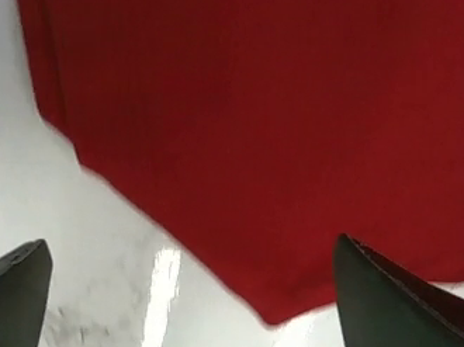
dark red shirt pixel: (328,56)
